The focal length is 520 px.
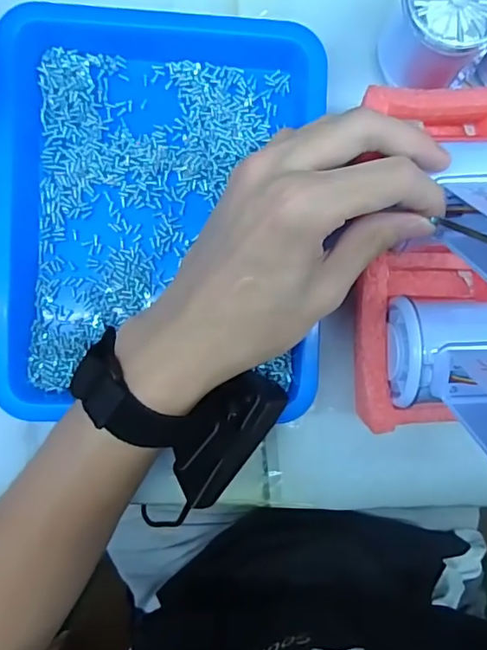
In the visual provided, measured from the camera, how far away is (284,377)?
11.80 inches

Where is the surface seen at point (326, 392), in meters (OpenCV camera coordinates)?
(0.051, 0.041, 0.311)

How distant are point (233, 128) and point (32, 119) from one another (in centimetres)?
11.1

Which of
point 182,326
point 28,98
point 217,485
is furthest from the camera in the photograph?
point 28,98

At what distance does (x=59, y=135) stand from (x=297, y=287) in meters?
0.182

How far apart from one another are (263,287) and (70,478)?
129 mm

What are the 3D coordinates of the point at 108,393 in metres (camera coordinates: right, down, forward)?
(-0.059, 0.030, 0.230)

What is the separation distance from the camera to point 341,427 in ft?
1.025

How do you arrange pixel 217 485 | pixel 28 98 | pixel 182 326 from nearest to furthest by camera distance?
pixel 182 326 → pixel 217 485 → pixel 28 98

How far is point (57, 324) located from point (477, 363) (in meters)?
0.228

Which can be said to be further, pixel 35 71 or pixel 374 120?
pixel 35 71

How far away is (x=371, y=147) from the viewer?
214 mm

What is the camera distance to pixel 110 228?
306 mm

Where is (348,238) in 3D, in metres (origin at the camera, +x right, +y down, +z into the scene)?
(0.046, -0.038, 0.226)

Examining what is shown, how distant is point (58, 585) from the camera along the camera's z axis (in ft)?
0.892

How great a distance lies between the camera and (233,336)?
21.7 cm

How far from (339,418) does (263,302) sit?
0.133m

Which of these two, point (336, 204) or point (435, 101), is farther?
point (435, 101)

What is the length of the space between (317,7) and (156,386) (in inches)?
9.49

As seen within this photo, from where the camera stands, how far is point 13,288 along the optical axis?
0.943 feet

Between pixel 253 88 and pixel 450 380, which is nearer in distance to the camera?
pixel 450 380

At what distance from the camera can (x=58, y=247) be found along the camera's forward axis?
30.5cm

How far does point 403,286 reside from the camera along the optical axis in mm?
300
